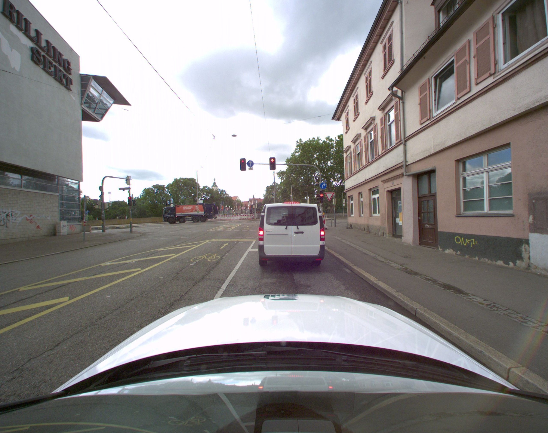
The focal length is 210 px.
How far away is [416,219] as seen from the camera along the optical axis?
8.88 meters

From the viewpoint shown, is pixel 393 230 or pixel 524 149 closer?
pixel 524 149

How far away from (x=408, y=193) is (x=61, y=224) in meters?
24.2

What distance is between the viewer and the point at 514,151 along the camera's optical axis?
16.4 feet

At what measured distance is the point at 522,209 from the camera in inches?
192

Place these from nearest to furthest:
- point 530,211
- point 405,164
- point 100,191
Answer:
point 530,211
point 405,164
point 100,191

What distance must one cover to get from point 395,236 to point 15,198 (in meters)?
23.5

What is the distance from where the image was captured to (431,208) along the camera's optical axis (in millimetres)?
8249

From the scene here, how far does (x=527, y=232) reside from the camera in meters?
4.79

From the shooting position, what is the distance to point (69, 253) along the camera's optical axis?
383 inches

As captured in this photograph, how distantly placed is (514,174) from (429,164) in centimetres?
296

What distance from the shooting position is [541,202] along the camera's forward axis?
4.50 meters

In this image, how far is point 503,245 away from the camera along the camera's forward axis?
530 centimetres

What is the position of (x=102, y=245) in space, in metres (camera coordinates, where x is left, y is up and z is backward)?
(9.56, -1.62, -11.77)

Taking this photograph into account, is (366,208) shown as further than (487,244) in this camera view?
Yes

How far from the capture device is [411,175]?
8.89 meters

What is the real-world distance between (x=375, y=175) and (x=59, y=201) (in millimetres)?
24268

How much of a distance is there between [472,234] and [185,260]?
9112 mm

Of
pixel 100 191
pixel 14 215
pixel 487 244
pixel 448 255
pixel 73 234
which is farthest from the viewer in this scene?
pixel 100 191

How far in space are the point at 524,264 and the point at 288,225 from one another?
573 cm

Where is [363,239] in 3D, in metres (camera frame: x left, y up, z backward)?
(-4.76, -1.23, -10.97)

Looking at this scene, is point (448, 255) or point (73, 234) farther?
point (73, 234)

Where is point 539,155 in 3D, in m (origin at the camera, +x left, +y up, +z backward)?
(-5.93, 1.34, -4.50)
